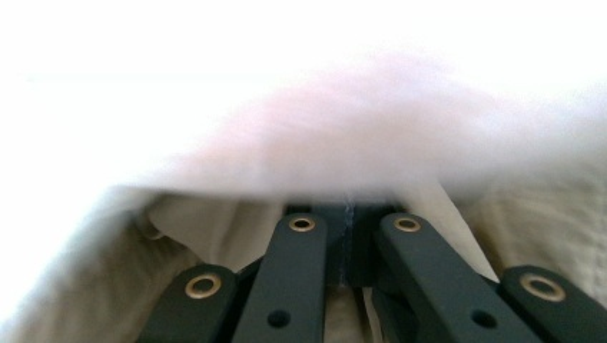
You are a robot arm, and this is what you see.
[request] Find the depth of point column 297, row 100.
[reply] ~140 mm
[request] Please estimate how far point column 483, row 203 lies from point column 145, row 259.
[reply] ~172 mm
[request] What depth does the camera see point column 145, row 259 at?
[reply] ~157 mm
[request] Tell me the distance from the camera to point column 212, row 160.
[reply] ~148 mm
[request] From point column 249, row 165, how far is point column 212, row 160?
[reply] ~18 mm
[request] Give me the depth of point column 249, row 165.
[reply] ~146 mm
